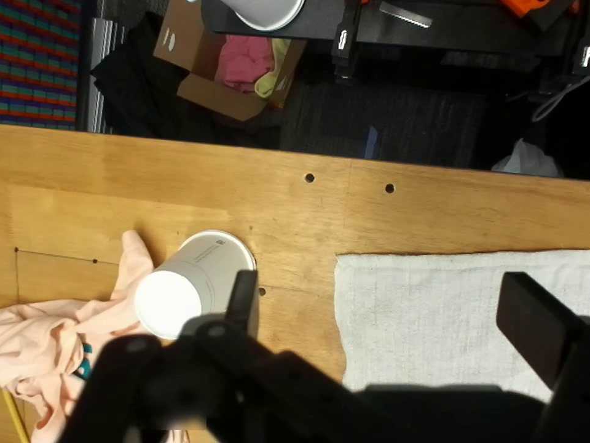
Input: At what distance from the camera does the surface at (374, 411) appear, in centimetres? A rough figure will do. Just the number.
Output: 8
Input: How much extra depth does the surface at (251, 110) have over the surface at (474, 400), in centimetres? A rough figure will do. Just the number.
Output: 110
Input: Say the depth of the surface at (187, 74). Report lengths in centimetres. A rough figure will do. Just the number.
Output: 120
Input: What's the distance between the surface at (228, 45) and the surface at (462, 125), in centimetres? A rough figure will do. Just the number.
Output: 66
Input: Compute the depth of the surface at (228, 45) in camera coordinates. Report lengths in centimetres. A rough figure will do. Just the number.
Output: 117
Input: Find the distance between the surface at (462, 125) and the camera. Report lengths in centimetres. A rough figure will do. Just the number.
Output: 122
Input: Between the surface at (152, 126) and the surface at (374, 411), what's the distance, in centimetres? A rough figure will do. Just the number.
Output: 130
